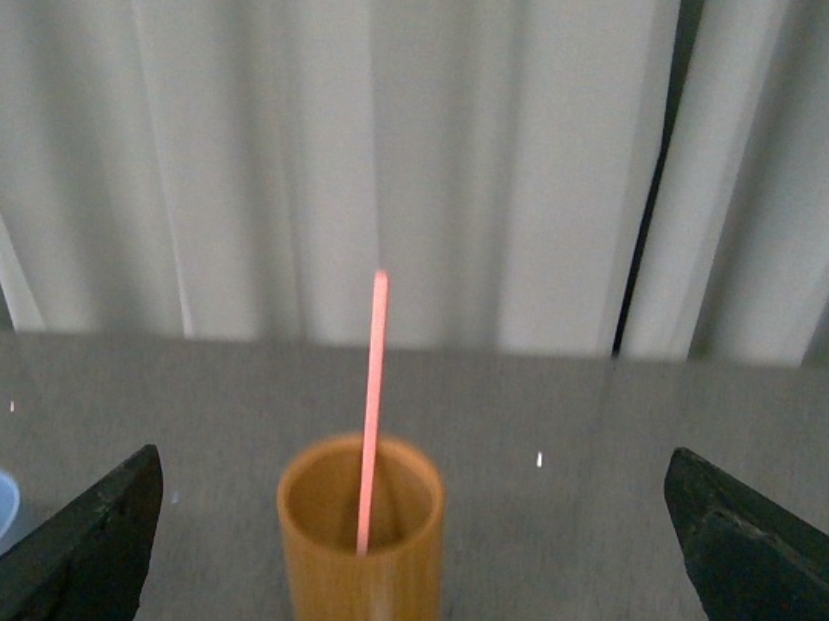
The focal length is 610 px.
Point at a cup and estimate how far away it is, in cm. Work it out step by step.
Location: (366, 611)
Endpoints: (286, 560), (440, 560)
Span in the image = 440 − 286 = 154 px
True span ≈ 7.2 cm
Depth = focal length × true span / span in the image = 610 × 7.2 / 154 = 28.5 cm
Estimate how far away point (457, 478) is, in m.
0.482
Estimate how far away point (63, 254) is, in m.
0.645
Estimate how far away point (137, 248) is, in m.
0.663
